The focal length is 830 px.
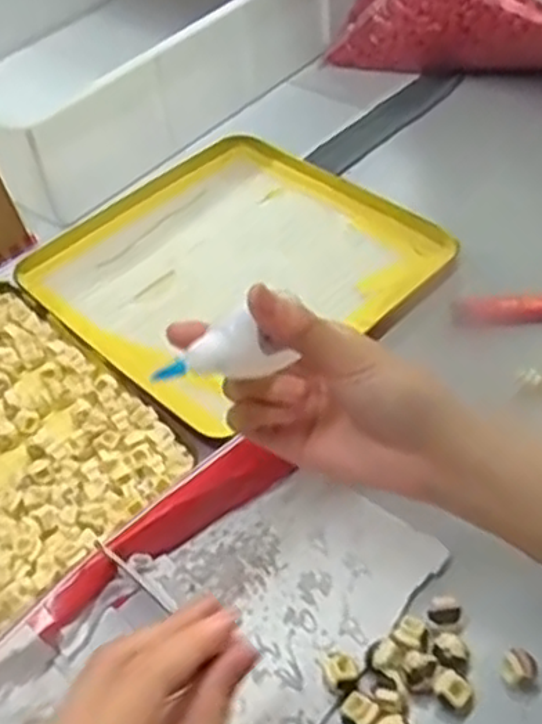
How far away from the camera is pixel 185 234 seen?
63.0 cm

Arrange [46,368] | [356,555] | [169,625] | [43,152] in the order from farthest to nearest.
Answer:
[43,152], [46,368], [356,555], [169,625]

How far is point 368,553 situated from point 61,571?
15.9 cm

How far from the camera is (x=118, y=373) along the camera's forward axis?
528 mm

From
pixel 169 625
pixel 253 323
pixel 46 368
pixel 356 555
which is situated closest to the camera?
pixel 169 625

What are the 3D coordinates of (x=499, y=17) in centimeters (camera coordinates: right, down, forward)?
(18.5, -27.9, 66.8)

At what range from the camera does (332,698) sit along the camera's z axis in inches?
15.14

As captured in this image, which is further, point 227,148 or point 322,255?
point 227,148

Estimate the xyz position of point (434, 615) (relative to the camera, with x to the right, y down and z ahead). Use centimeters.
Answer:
(7.7, 11.9, 40.1)

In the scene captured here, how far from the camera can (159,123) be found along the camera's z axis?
0.671 m

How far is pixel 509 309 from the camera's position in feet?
1.765

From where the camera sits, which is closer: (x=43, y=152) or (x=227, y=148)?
(x=43, y=152)

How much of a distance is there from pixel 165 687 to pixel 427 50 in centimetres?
61.4

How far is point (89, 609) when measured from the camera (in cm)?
40.9

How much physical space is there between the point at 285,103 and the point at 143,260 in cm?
26.6

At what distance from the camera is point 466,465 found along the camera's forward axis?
381 mm

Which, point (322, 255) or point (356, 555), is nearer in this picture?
point (356, 555)

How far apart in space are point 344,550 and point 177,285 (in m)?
0.239

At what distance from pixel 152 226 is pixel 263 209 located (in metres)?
0.087

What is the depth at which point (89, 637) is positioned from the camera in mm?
409

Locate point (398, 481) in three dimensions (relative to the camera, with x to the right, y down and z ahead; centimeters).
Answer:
(5.9, 5.5, 38.7)

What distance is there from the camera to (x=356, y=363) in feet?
1.237

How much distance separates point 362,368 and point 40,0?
69.1 cm
